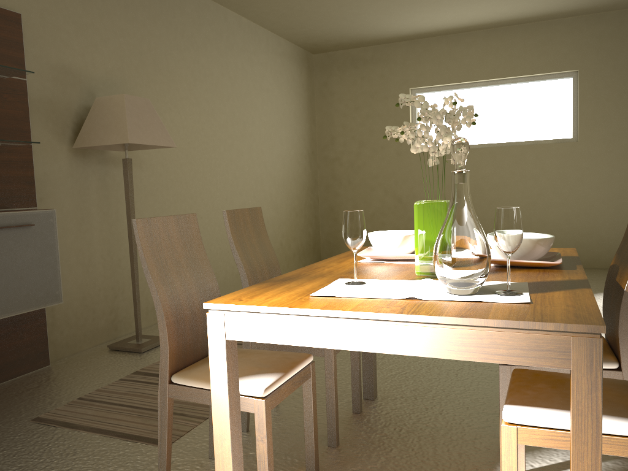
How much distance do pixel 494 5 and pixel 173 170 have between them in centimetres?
387

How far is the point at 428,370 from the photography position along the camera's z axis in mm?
3214

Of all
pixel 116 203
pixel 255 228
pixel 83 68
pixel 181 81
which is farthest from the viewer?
pixel 181 81

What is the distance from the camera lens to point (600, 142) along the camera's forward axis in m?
6.42

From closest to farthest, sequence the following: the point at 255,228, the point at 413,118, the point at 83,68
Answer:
the point at 255,228 → the point at 83,68 → the point at 413,118

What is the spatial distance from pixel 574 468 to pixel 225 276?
4.68m

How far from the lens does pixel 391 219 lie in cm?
750

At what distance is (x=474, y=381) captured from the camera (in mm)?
3017

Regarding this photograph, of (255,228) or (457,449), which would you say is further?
(255,228)

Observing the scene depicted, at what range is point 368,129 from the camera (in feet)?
24.6

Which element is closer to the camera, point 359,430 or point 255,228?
point 359,430

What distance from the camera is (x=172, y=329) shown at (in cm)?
190

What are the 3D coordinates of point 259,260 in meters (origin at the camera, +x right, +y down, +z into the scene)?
(-0.26, 0.12, 2.56)

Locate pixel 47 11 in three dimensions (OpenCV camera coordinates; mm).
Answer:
(-1777, -1491, 3627)

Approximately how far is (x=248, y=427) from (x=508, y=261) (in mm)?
1559

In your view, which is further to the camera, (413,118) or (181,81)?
(413,118)

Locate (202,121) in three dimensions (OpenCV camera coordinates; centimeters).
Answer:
(-108, -110, 524)

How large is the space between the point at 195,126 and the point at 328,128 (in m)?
2.96

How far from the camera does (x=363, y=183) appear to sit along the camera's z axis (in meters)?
7.61

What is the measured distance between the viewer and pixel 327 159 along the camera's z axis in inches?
307

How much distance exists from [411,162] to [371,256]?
537 centimetres

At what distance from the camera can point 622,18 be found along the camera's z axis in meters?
6.21

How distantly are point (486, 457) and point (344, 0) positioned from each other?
4.73 meters
